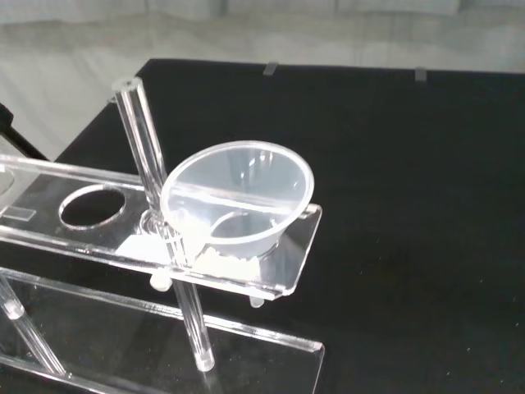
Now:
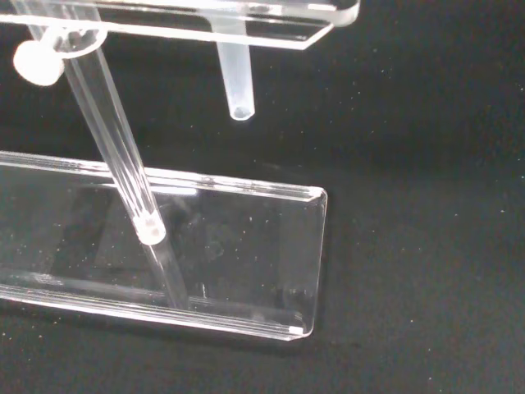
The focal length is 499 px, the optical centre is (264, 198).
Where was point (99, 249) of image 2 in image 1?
[171, 371]
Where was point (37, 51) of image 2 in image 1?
[162, 277]
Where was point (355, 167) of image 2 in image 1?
[348, 329]
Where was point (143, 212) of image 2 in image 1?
[202, 349]
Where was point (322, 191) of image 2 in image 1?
[322, 346]
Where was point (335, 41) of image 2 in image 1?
[348, 231]
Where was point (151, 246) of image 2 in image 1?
[204, 372]
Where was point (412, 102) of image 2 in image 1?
[396, 284]
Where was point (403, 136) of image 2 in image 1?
[385, 309]
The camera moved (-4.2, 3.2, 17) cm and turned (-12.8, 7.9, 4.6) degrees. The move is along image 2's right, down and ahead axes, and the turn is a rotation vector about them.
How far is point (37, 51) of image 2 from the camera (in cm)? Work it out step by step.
Match in image 1: (162, 277)
Lens distortion: small
Without the rotation = (162, 277) rotated by (12.8, -7.9, -4.6) degrees = (92, 177)
Disparity in y = 177 - 51 = 126 px
Pixels from centre = 177 - 198 = -21 px
Depth = (focal length · move down - pixels from centre · move ahead) / disparity = (499 · 3.2 - (-21) · 17) / 126 = (1596.8 - (-357)) / 126 = 1953.8 / 126 = 15.5 cm
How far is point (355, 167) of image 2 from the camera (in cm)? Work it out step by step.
Match in image 1: (348, 329)
Lens distortion: small
Without the rotation = (348, 329) rotated by (12.8, -7.9, -4.6) degrees = (282, 210)
Disparity in x = 282 - 355 = -73 px
Pixels from centre = 282 - 264 = 18 px
Depth = (focal length · move right - pixels from centre · move ahead) / disparity = (499 · (-4.2) - 18 · 17) / (-73) = (-2095.8 - 306) / (-73) = -2401.8 / (-73) = 32.9 cm
